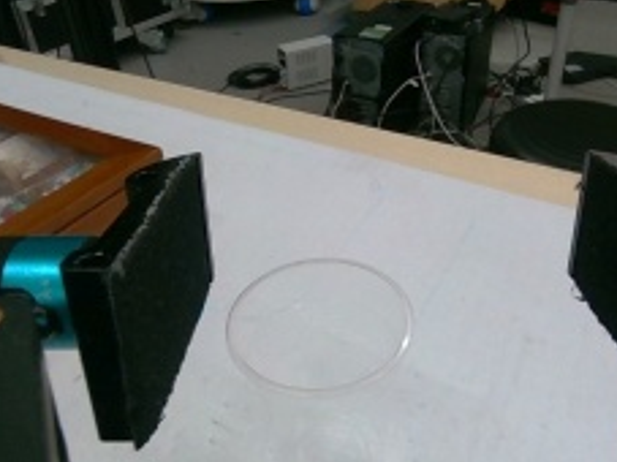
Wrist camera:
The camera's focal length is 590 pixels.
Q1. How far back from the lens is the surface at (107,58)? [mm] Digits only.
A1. 1666

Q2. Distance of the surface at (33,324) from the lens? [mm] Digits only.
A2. 71

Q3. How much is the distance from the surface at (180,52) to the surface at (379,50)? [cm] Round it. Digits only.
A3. 130

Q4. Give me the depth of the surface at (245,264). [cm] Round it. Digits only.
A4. 40

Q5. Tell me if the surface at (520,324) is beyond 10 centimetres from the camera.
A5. yes

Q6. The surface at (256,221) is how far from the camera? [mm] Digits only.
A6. 433

